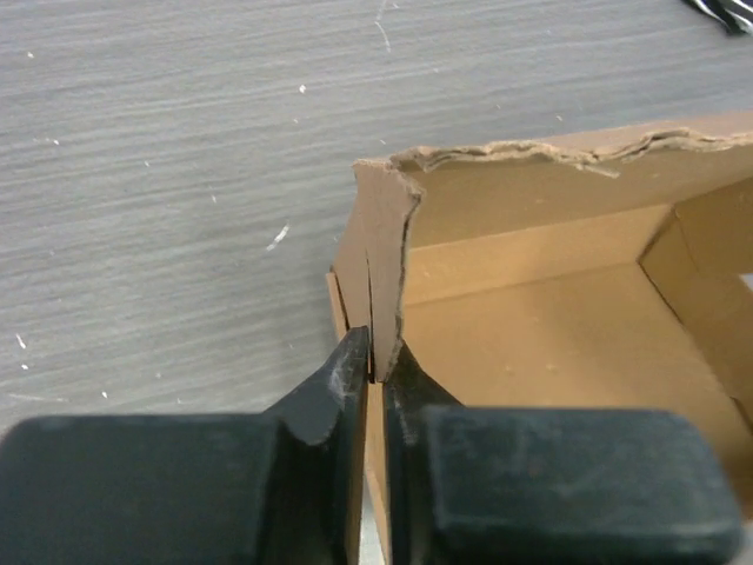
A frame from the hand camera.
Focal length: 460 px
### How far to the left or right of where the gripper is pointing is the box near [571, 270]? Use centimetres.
15.2 to the right

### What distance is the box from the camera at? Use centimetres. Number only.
35.8

